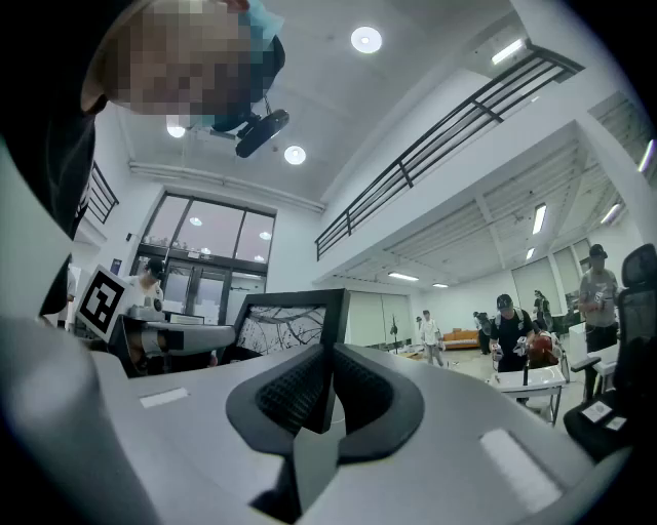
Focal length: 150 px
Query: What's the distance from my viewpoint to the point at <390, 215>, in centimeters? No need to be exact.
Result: 208
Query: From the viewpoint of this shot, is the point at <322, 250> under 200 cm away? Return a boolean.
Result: False
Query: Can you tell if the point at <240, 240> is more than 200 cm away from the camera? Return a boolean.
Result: True
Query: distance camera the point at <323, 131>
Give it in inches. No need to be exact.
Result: 120
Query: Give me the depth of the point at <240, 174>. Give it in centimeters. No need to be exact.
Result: 393
